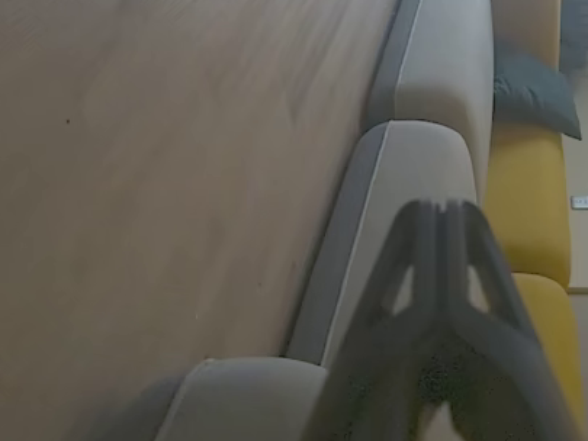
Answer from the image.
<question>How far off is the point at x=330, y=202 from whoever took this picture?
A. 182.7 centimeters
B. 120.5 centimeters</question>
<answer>A</answer>
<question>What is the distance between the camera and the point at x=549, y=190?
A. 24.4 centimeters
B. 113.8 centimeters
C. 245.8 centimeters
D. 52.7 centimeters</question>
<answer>C</answer>
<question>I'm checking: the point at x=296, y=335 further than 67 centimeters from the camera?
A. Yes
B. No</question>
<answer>A</answer>
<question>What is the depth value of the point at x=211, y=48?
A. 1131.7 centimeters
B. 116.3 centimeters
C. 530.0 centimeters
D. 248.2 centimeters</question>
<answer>B</answer>
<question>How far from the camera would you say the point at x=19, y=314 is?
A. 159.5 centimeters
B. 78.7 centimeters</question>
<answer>B</answer>
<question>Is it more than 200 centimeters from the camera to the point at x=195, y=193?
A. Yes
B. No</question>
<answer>B</answer>
